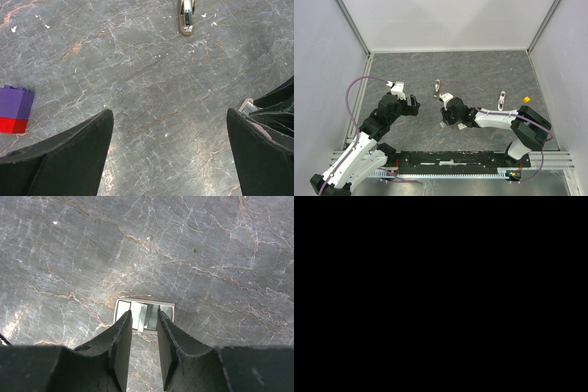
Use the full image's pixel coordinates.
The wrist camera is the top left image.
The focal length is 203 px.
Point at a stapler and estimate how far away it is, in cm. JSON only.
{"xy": [187, 10], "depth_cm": 34.8}
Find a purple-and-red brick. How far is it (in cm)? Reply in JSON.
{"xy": [9, 116], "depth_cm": 25.9}
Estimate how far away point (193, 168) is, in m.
0.320
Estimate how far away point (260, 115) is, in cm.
28.8
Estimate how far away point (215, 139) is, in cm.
33.5
